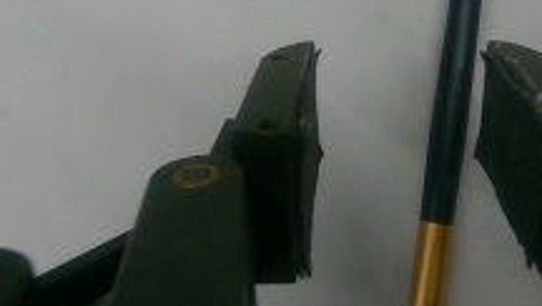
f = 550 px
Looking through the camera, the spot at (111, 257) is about 8 cm away.
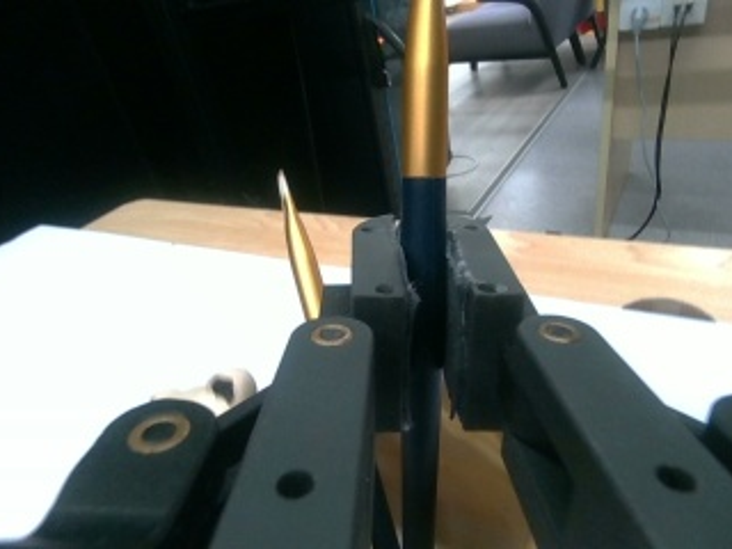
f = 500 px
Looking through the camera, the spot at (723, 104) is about 114 cm away.
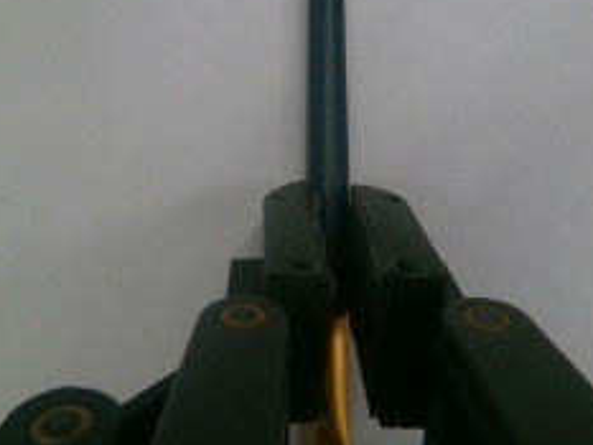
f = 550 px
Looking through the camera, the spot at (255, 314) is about 7 cm away.
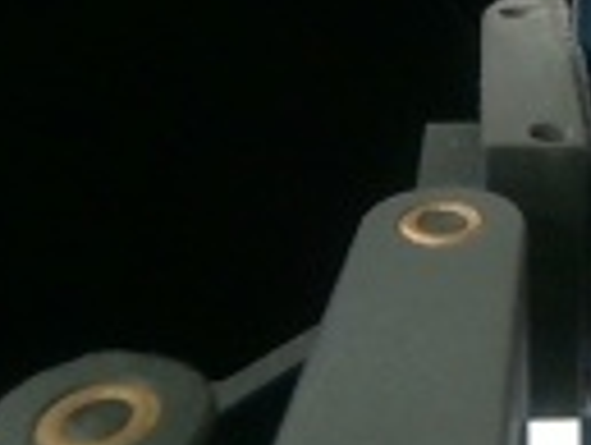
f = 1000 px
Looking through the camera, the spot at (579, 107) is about 8 cm away.
